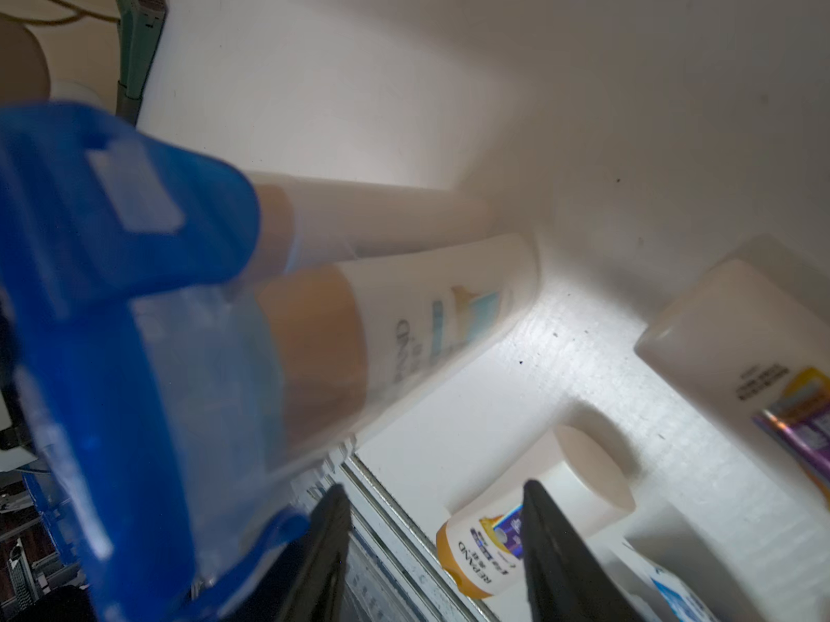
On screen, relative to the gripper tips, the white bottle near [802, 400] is higher.
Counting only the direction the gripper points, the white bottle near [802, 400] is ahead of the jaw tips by 0.4 in.
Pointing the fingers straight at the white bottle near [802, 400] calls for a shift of 3.9 in to the right and 1.0 in up.
